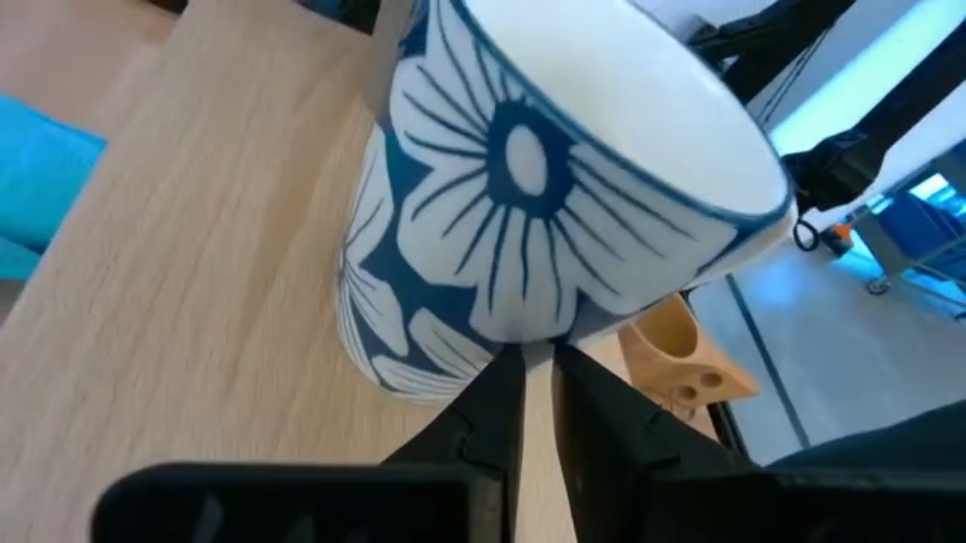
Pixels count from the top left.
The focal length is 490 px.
I can touch the patterned cup seen at 527,196 with my fingertips by moving 0.3 cm left, 4.0 cm up and 1.5 cm back.
